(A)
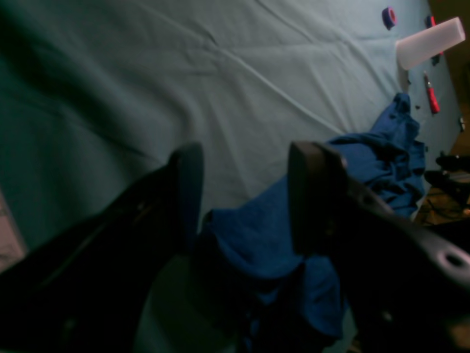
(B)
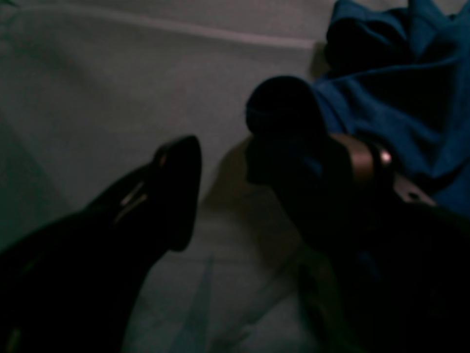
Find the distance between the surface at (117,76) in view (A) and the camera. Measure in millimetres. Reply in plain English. Close to 228 mm.
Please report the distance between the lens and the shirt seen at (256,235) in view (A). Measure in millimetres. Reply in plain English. It's roughly 268 mm from the lens.
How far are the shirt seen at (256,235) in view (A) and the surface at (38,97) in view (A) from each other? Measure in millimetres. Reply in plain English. roughly 209 mm
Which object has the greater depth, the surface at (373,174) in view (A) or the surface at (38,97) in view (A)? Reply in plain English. I'd go with the surface at (373,174) in view (A).
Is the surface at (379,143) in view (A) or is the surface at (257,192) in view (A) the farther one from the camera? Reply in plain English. The surface at (379,143) in view (A) is farther.
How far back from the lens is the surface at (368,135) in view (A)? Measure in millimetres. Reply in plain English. 442 mm, roughly.
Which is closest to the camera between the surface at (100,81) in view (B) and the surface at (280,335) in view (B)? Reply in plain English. the surface at (280,335) in view (B)
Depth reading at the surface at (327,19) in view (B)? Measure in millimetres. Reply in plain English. Roughly 209 mm from the viewpoint.
